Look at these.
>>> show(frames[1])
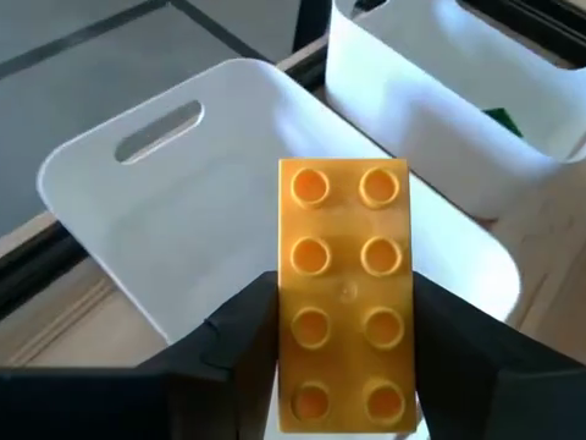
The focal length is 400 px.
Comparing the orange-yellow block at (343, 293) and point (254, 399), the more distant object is the orange-yellow block at (343, 293).
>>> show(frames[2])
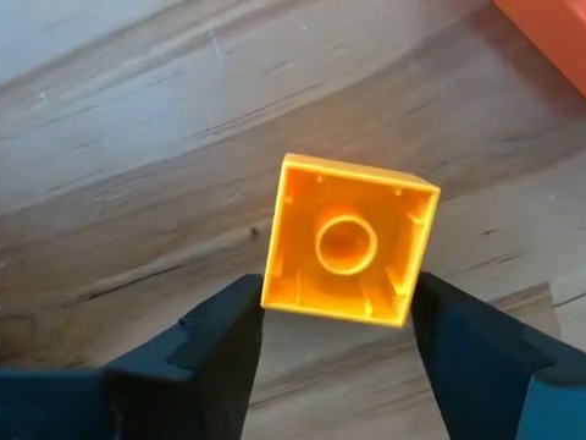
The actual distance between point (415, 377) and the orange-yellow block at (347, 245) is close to 0.05 meters.
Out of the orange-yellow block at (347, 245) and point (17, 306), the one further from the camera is point (17, 306).
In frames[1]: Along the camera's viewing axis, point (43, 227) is 0.23 meters out.
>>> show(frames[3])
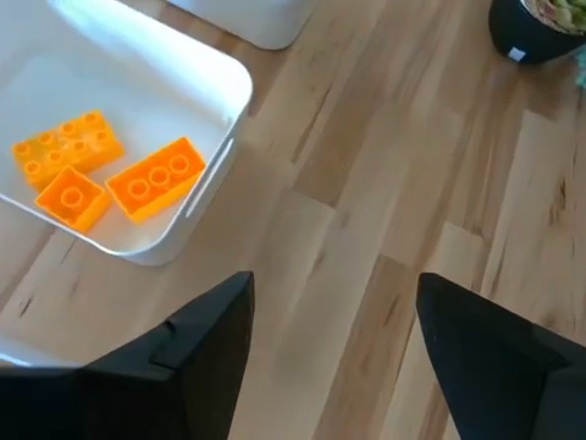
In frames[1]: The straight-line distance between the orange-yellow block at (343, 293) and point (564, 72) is 0.31 meters.
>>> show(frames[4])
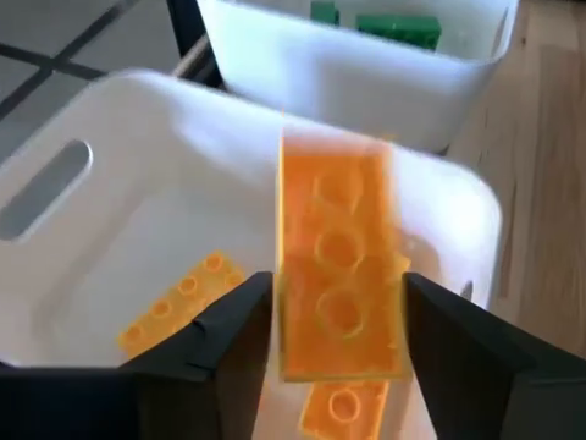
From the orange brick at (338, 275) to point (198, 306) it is 0.11 meters.
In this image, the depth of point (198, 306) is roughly 0.19 meters.
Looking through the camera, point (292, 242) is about 0.11 meters away.
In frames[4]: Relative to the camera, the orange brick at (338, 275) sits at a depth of 0.10 meters.
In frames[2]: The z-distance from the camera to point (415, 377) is 0.11 meters.
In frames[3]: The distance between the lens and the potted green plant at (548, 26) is 0.32 meters.
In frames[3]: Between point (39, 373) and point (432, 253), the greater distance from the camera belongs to point (432, 253).
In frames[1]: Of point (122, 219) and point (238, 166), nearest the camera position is point (122, 219).
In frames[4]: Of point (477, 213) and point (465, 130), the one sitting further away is point (465, 130).
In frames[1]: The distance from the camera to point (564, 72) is 0.30 meters.
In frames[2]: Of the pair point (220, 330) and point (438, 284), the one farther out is point (438, 284).
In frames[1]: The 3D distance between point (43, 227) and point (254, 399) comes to 0.21 meters.
